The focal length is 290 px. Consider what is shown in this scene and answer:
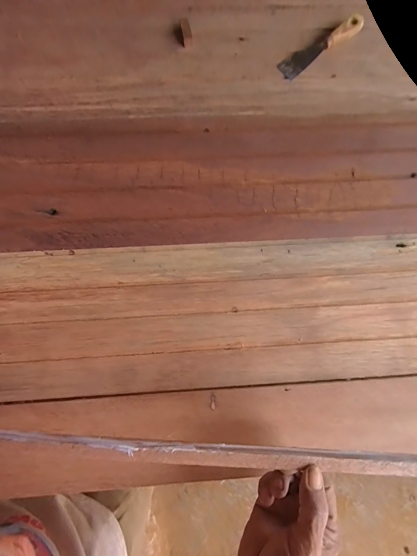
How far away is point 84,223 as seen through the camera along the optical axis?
421 mm

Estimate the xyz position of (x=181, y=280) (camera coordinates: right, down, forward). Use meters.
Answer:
(-0.038, 0.004, 0.407)

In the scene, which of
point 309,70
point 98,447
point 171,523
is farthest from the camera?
point 171,523

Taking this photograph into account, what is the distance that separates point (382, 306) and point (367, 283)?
39mm

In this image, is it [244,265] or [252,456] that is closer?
[252,456]

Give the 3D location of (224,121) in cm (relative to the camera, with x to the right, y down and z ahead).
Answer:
(2.6, -25.4, 46.6)

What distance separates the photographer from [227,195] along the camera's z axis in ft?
1.438

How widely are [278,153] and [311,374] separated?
1.097ft

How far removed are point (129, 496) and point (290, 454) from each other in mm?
429

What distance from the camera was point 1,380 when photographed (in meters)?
0.369

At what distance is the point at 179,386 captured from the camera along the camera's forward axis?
0.377 m

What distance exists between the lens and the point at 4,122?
1.476ft

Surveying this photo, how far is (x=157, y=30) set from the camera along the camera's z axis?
0.485 m

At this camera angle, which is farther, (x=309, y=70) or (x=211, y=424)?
(x=309, y=70)

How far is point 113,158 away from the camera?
440 mm

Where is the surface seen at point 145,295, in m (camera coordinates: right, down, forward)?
(-0.088, 0.025, 0.402)

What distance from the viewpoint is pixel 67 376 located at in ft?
1.226

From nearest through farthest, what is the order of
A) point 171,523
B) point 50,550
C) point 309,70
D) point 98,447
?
point 98,447, point 50,550, point 309,70, point 171,523

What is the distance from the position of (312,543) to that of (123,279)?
0.348 metres

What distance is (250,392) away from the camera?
37.3 cm

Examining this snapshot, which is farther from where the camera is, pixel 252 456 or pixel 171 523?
pixel 171 523

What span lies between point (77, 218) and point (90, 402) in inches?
10.13

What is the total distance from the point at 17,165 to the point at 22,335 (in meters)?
0.258
